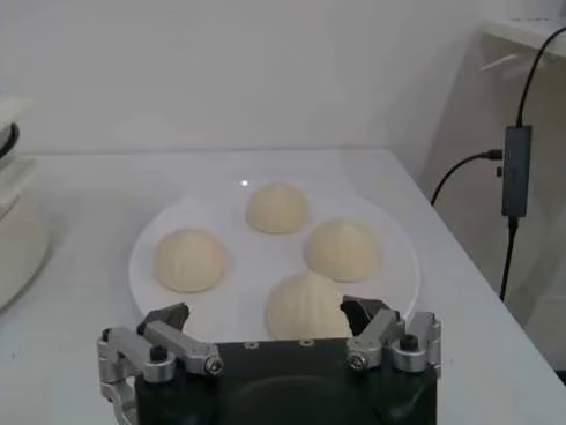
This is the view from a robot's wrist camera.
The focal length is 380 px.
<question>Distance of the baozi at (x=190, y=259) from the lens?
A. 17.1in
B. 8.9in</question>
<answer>A</answer>
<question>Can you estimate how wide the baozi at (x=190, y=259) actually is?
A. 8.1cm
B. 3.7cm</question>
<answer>A</answer>
